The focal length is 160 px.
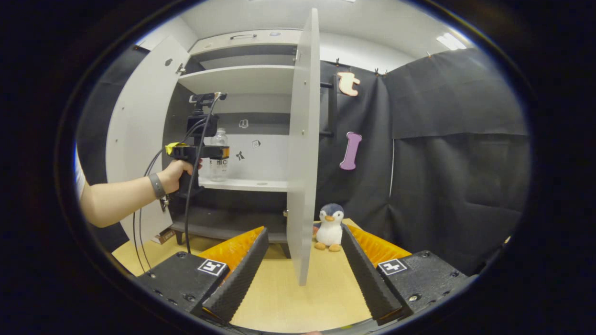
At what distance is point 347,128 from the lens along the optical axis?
972 millimetres

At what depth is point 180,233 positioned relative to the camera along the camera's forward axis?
1.398ft

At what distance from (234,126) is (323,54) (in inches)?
40.24

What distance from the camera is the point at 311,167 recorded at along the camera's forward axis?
0.204 m

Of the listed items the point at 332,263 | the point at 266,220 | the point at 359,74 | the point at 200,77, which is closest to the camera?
the point at 200,77

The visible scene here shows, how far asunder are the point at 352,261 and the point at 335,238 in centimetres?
62.8

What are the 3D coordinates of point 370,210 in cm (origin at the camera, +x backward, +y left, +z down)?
(-104.1, -55.3, 37.8)

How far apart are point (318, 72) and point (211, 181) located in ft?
1.640

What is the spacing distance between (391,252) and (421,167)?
0.946 meters

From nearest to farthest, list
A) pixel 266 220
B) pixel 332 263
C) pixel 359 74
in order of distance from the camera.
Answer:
1. pixel 332 263
2. pixel 266 220
3. pixel 359 74

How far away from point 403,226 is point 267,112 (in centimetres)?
118.4

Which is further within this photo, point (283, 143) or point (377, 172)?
point (377, 172)

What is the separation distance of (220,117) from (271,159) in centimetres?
35.8

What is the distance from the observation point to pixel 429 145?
641 mm

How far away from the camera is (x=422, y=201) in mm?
700

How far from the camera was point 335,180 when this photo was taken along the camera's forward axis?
104.1cm

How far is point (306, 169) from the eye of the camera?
209 mm

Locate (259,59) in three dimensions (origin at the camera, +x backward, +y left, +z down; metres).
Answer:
(-0.495, 0.173, -0.538)

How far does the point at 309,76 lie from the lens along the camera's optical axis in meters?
0.196

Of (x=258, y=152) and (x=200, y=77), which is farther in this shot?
(x=258, y=152)

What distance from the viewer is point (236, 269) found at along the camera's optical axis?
7.0 centimetres

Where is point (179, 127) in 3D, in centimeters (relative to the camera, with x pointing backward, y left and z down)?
(-47.6, 49.7, -19.2)

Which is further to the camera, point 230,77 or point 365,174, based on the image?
point 365,174
